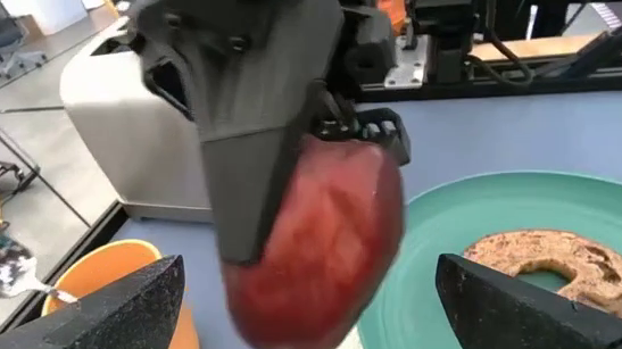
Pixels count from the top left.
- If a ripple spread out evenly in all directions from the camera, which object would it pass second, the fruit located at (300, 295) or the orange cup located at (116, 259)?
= the orange cup
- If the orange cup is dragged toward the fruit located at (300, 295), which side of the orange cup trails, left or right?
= left
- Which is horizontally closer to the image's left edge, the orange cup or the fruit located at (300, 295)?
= the orange cup
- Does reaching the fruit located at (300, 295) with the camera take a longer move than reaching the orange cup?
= no
